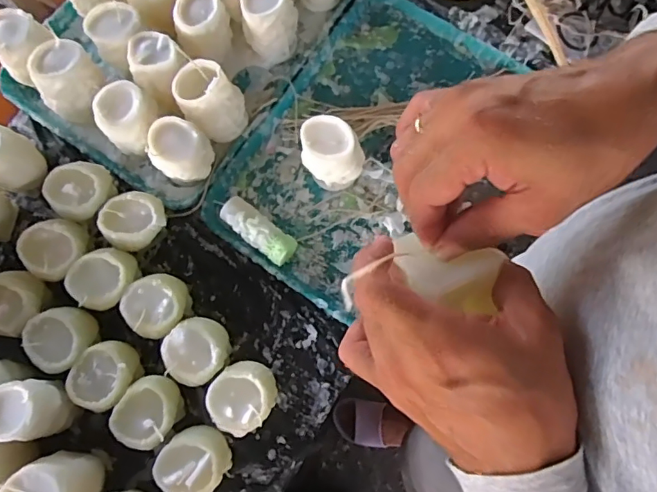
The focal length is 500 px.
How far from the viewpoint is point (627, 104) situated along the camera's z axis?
22.3 cm

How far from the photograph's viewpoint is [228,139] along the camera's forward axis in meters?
0.676

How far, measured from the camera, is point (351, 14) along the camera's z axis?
714 millimetres

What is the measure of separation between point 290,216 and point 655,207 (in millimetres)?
459

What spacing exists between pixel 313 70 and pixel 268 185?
18.1cm

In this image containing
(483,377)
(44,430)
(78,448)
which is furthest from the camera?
(78,448)

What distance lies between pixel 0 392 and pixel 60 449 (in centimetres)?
10.6

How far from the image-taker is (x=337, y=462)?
123.3 centimetres

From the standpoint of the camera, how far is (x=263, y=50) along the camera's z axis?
67.0 centimetres

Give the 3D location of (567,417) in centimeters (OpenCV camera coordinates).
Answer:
(11.2, 8.0, 23.2)

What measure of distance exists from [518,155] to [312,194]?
464 millimetres

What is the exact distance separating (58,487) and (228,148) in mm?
439

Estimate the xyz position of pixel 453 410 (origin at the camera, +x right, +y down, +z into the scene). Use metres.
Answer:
(0.059, 0.078, 0.236)

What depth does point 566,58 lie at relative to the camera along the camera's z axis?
0.659 metres

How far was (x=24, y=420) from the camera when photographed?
514 millimetres

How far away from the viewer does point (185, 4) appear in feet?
2.052

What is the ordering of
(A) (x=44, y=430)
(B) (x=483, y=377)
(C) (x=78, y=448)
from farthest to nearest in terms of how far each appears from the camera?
(C) (x=78, y=448) > (A) (x=44, y=430) > (B) (x=483, y=377)

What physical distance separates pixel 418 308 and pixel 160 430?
0.422 meters

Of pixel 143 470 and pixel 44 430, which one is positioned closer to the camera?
pixel 44 430

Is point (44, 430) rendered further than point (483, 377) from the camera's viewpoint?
Yes

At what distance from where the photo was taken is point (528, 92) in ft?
0.741

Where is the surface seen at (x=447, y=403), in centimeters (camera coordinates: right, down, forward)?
(5.6, 7.5, 23.5)

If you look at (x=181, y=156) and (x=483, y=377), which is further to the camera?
(x=181, y=156)
